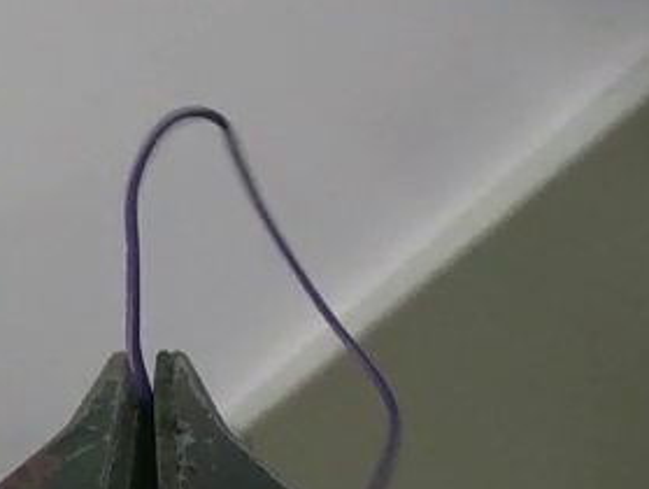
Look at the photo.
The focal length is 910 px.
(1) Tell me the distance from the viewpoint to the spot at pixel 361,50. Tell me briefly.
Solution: Roughly 52.4 cm.
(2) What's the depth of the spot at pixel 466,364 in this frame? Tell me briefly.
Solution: Roughly 54.9 cm from the viewpoint.
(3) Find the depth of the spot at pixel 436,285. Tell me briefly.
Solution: Roughly 59.4 cm from the viewpoint.
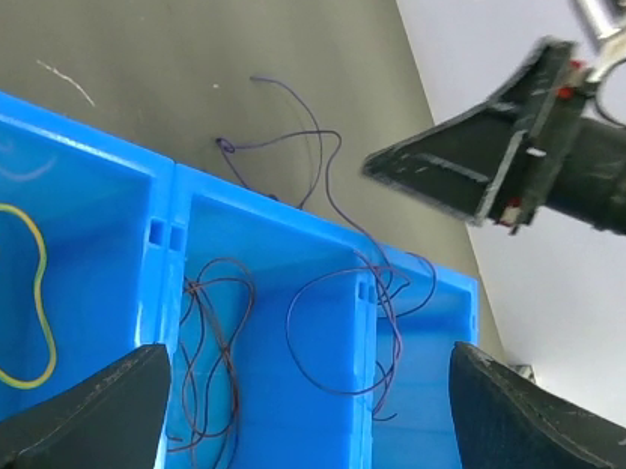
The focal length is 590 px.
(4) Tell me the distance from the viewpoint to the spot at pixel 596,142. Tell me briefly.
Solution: Roughly 32.9 cm.
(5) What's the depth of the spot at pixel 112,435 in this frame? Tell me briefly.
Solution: Roughly 10.4 cm from the viewpoint.
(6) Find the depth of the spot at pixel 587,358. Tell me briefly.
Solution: Roughly 74.4 cm from the viewpoint.
